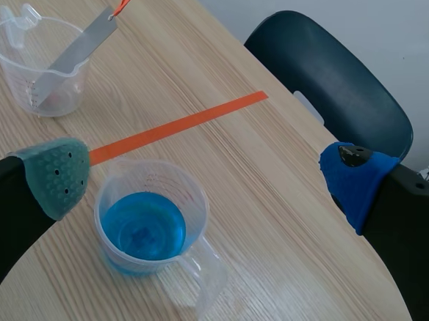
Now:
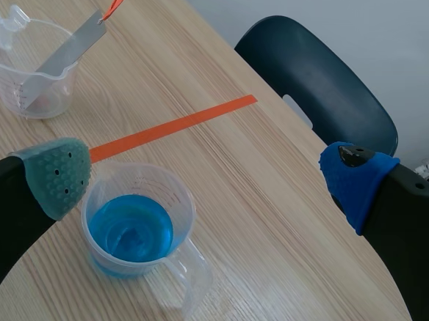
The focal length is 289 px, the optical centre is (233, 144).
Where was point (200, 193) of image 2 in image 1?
[212, 190]
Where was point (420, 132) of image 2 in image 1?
out of view
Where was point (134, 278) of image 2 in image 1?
[147, 276]
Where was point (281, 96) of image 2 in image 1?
[292, 92]
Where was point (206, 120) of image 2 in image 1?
[216, 117]
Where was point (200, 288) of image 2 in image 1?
[213, 287]
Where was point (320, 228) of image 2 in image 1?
[334, 226]
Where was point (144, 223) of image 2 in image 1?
[156, 221]
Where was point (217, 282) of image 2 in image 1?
[231, 281]
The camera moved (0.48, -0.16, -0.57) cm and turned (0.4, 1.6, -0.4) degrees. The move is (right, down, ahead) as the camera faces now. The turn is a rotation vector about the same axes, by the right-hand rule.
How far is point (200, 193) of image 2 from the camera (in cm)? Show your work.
Match in image 1: (212, 190)
Lens distortion: small
With the camera's turn undone = (212, 190) rotated by (-0.4, -1.6, 0.4) degrees = (204, 192)
Parallax in x = 204 − 200 = 4 px, too small to triangulate
Estimated depth ≈ 37.3 cm
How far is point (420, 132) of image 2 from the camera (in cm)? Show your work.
Match in image 1: out of view, so can't triangulate
Estimated depth ≈ 138.0 cm
